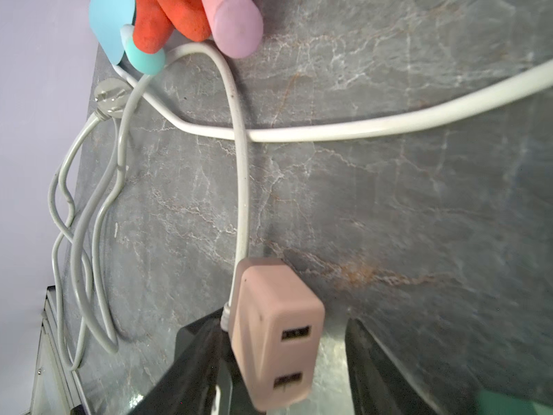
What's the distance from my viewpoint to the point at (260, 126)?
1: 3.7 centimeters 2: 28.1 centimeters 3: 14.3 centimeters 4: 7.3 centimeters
3: 14.3 centimeters
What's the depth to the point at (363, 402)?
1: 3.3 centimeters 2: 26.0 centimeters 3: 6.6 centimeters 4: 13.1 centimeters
3: 6.6 centimeters
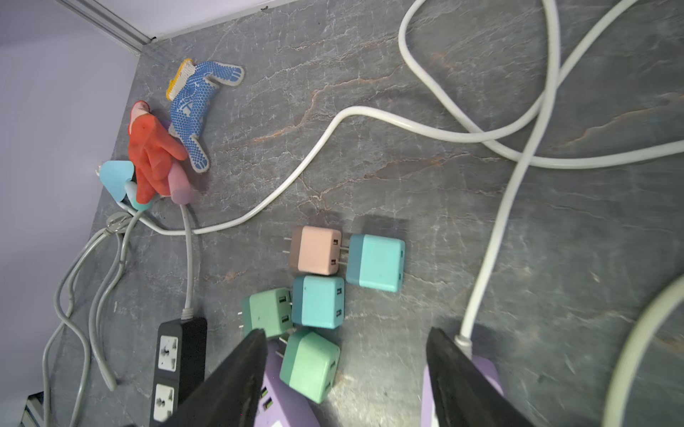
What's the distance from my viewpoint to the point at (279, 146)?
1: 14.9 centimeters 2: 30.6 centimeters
2: 30.6 centimeters
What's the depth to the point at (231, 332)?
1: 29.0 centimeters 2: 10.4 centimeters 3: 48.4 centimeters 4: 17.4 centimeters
1: 29.0 centimeters
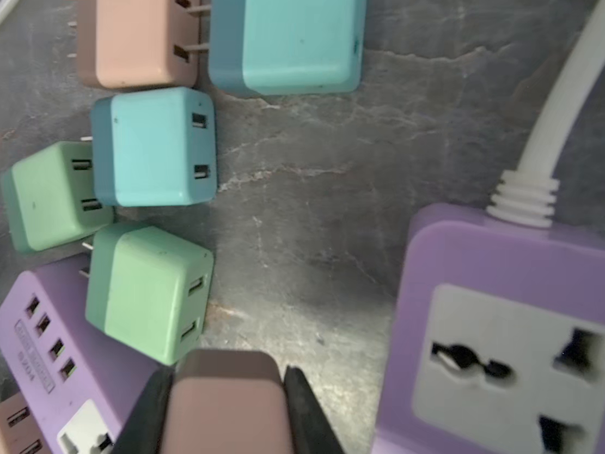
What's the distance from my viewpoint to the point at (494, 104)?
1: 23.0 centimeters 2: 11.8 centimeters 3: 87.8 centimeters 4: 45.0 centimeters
2: 11.8 centimeters
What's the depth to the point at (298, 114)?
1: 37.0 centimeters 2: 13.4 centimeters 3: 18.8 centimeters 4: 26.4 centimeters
2: 13.4 centimeters
